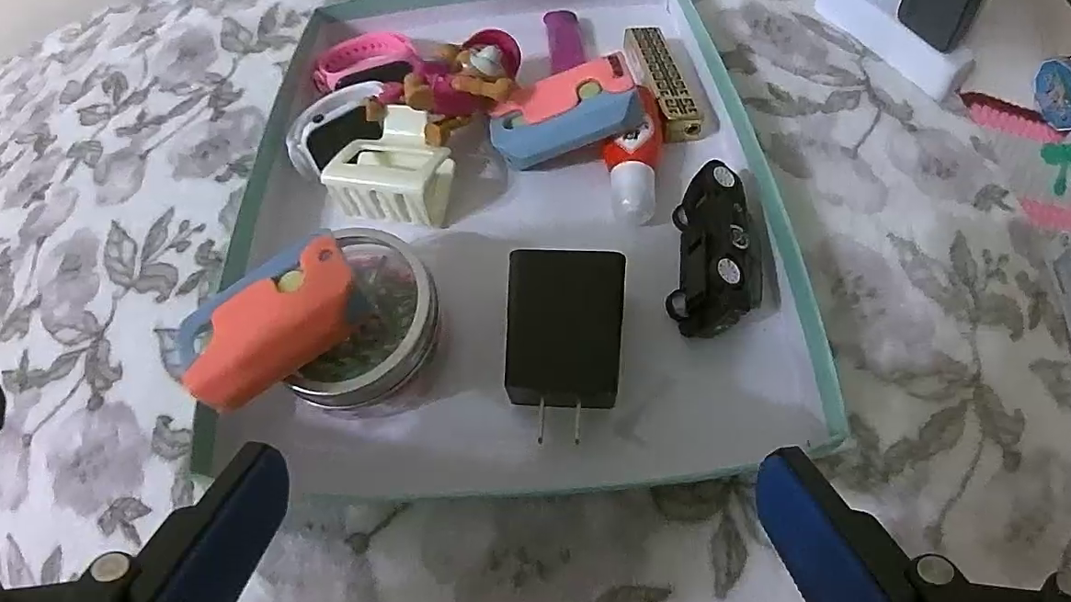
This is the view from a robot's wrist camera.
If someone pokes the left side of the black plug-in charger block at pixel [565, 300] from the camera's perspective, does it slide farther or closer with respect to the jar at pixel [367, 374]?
Farther.

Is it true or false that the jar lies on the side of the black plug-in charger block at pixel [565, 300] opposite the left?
False.

